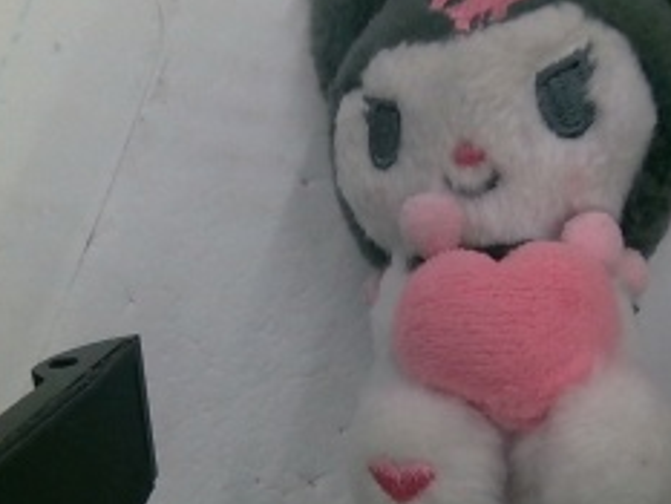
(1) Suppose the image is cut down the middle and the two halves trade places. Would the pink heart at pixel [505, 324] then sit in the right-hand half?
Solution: No.
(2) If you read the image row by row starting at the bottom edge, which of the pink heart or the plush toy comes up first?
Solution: The pink heart.
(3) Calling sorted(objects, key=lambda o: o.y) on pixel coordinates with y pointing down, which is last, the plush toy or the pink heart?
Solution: The pink heart.
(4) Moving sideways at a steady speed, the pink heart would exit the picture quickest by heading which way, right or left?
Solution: Right.
